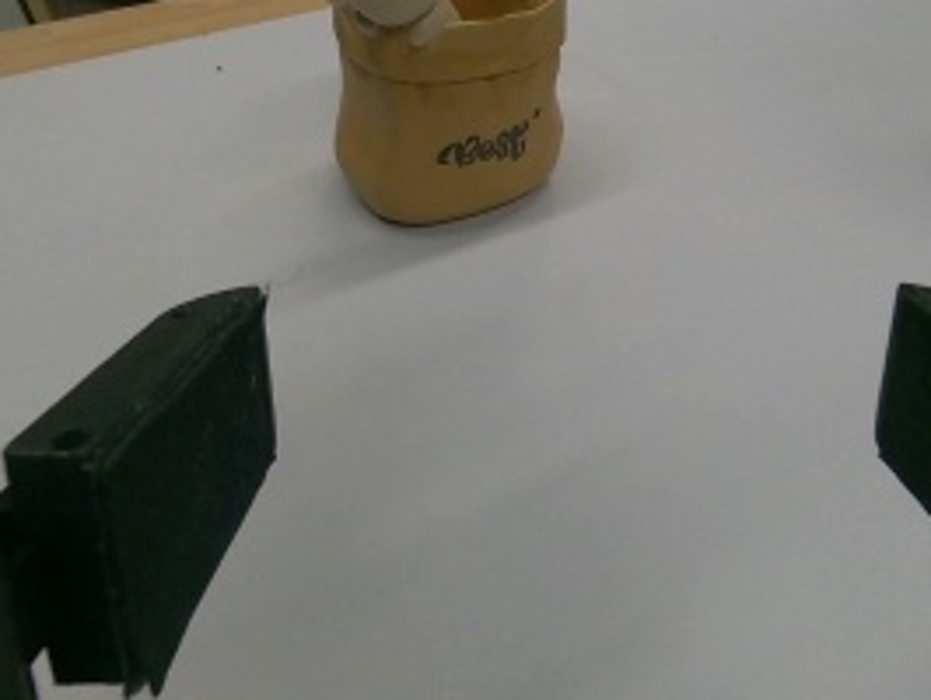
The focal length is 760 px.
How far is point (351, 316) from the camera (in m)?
0.250
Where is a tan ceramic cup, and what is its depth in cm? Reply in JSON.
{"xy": [449, 113], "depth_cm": 24.8}
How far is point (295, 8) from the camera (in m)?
0.445
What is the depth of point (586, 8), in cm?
40.8
